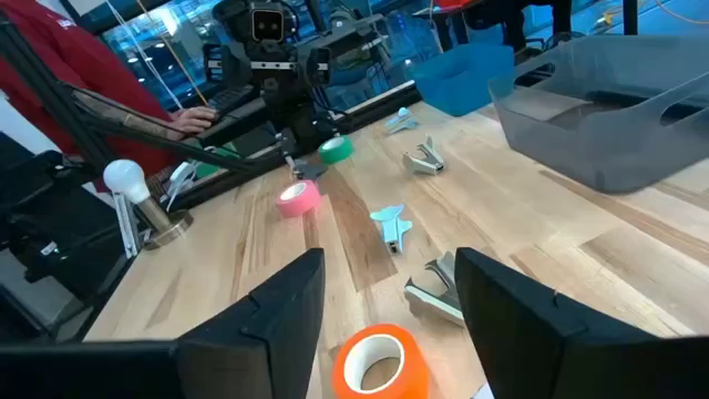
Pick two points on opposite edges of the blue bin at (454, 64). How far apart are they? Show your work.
True size ~ 17.4 cm
Opposite edges: (423, 98), (513, 55)
Size in pixels = sqrt((513 - 423)**2 + (98 - 55)**2) = 100 px
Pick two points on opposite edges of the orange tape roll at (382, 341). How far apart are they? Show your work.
True size ~ 6.0 cm
Opposite edges: (336, 361), (423, 361)
Size in pixels = 423 - 336 = 87 px
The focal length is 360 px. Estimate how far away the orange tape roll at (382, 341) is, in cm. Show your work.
Distance from the camera = focal length * true size / size in pixels = 360 * 6.0 / 87 = 24.8 cm
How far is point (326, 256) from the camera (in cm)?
40.6
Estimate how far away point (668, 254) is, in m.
0.245
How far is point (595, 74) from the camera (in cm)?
43.2
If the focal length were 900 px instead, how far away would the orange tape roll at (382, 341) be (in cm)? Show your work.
Distance from the camera = focal length * true size / size in pixels = 900 * 6.0 / 87 = 62.1 cm
